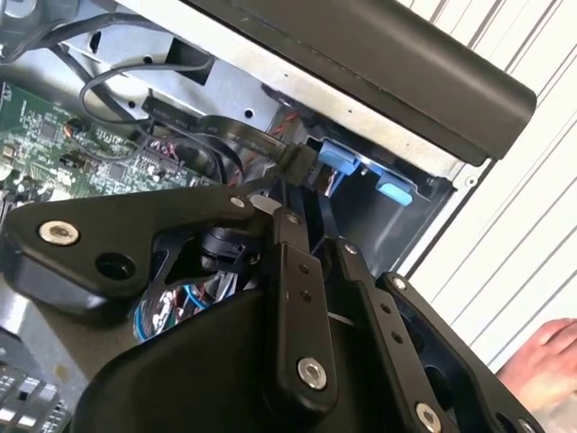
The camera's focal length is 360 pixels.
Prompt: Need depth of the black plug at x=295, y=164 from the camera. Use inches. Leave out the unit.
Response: 5.0

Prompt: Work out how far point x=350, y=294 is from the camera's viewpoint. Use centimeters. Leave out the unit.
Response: 10.2

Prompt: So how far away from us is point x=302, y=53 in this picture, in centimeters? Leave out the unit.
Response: 13.2

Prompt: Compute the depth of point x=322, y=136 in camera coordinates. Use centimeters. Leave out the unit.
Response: 15.9

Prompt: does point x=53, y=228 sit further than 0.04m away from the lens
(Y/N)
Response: Y.

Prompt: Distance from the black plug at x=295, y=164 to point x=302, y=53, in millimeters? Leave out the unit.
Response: 42

